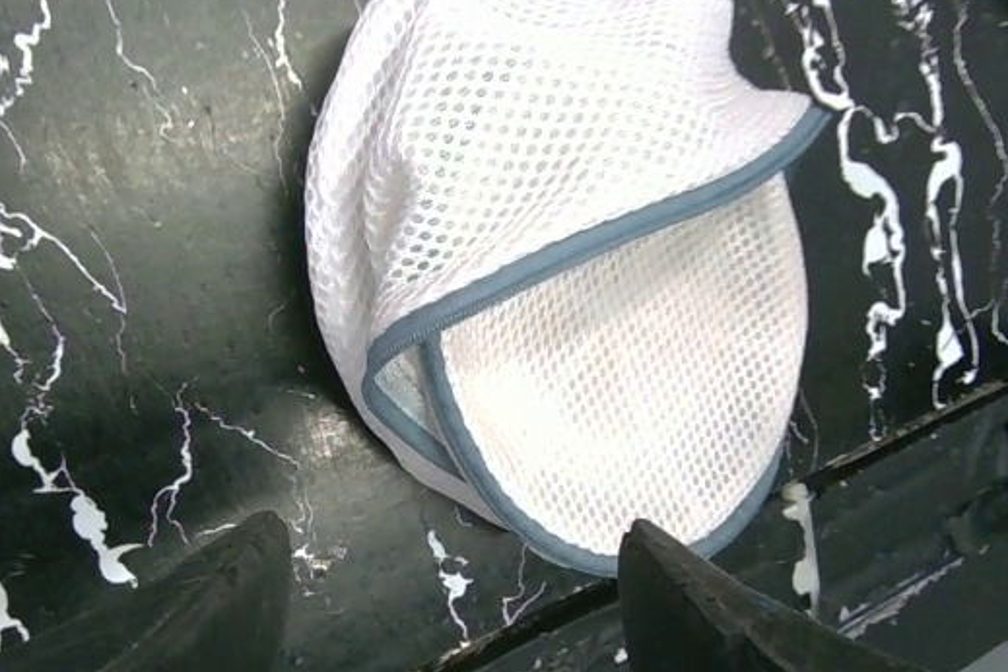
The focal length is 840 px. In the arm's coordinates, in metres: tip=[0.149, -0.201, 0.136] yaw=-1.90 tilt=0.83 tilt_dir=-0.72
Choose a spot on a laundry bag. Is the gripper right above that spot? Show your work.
Laundry bag: pixel (556, 268)
Where the gripper would land: (304, 444)
Error right in the image ≈ 0.035 m
Error up in the image ≈ 0.048 m
Image right, in the arm's axes = (cos(yaw), sin(yaw)) = (cos(-1.90), sin(-1.90)) = (-0.323, -0.946)
Image up, in the arm's axes = (-sin(yaw), cos(yaw)) = (0.946, -0.323)
Move = error right · image right + error up · image up = 0.035 · (-0.323, -0.946) + 0.048 · (0.946, -0.323) = (0.034, -0.049) m
Target = tip + move = (0.149, -0.201) + (0.034, -0.049) = (0.183, -0.250) m
Distance to move = √(0.034² + (-0.049)²) = 0.060 m
Lined up (within 0.02 m)? 0.060 ≥ 0.02, so no
